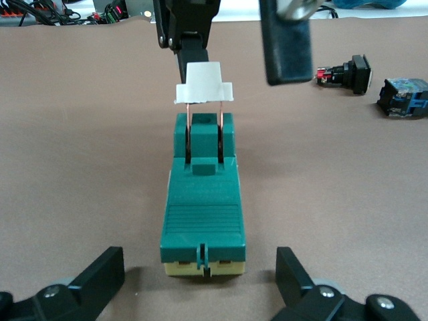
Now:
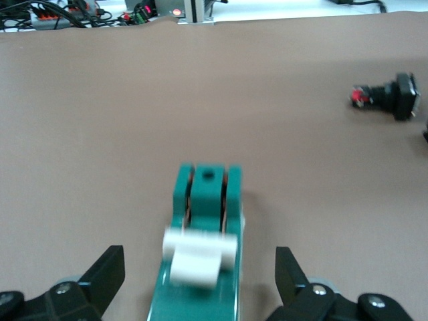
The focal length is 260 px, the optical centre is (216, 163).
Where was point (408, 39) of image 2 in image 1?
[357, 36]
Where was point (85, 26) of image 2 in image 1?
[54, 24]
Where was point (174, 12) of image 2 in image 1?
[145, 13]
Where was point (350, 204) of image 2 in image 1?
[325, 153]
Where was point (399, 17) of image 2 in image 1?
[349, 21]
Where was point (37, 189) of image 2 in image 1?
[27, 158]
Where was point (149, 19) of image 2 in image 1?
[120, 20]
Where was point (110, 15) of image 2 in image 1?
[78, 16]
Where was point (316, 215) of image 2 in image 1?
[297, 162]
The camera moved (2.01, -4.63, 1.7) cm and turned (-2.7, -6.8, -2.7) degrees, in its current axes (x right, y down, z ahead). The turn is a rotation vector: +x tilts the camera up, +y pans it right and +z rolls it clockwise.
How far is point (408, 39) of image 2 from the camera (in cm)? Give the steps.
In image 1: (357, 36)
Lens distortion: small
Without the rotation = (357, 36) rotated by (2.7, 6.8, 2.7) degrees = (411, 18)
Shift in y = 18 − 39 = -21 px
Pixels from centre = 18 − 163 = -145 px
Depth = (focal length × move down − pixels from centre × move ahead) / shift = (260 × (-4.63) − (-145) × 1.7) / (-21) = (-1203.8 − (-246.5)) / (-21) = -957.3 / (-21) = 45.6 cm
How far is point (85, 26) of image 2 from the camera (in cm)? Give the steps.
In image 1: (54, 24)
Lens distortion: small
Without the rotation = (54, 24) rotated by (2.7, 6.8, 2.7) degrees = (97, 11)
Shift in y = 11 − 26 = -15 px
Pixels from centre = 11 − 163 = -152 px
Depth = (focal length × move down − pixels from centre × move ahead) / shift = (260 × (-4.63) − (-152) × 1.7) / (-15) = (-1203.8 − (-258.4)) / (-15) = -945.4 / (-15) = 63.0 cm
